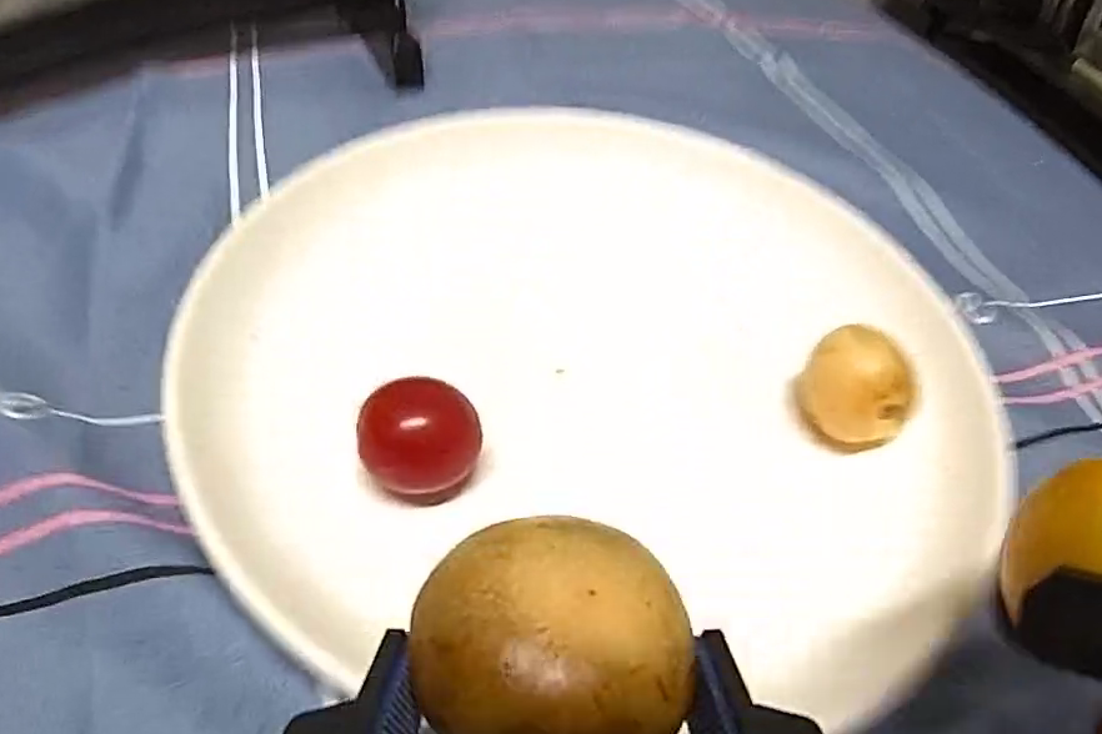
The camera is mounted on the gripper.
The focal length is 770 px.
Going straight from the glossy red round fruit at (414,428) to the tan round fruit at (552,648) covers 4.0 in.
To grasp the glossy red round fruit at (414,428), the gripper must open about 1.3 in.
Judging by eye, the glossy red round fruit at (414,428) is 7.5 in from the camera.
From the camera's viewpoint, the closer of the white plate at (622,287) and the tan round fruit at (552,648) is the tan round fruit.
